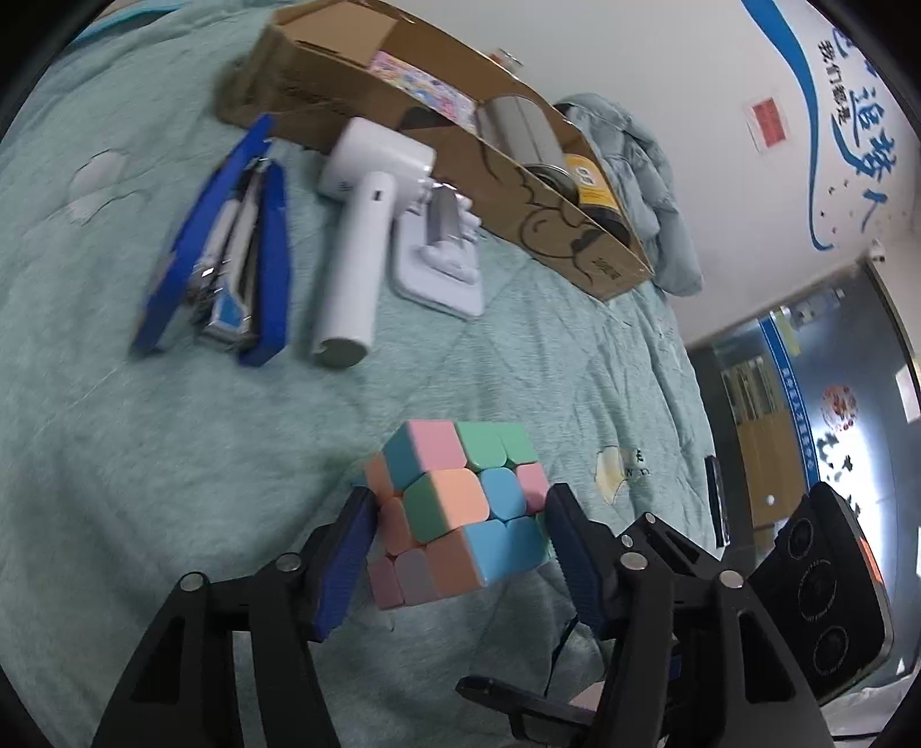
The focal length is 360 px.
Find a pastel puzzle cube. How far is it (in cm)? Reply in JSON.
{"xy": [420, 447], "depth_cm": 10.7}
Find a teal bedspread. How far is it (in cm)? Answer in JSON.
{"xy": [196, 440], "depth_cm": 10.9}
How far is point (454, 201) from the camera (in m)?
0.243
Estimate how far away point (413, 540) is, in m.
0.101
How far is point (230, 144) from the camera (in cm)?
15.1
